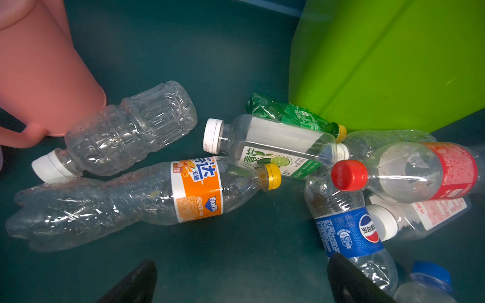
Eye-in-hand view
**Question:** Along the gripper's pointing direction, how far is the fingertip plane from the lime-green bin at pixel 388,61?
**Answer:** About 0.144 metres along the axis.

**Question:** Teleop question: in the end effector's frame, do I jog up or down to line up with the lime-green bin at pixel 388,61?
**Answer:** Move up.

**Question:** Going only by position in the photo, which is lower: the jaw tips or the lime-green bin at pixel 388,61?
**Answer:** The jaw tips are lower in the photo.

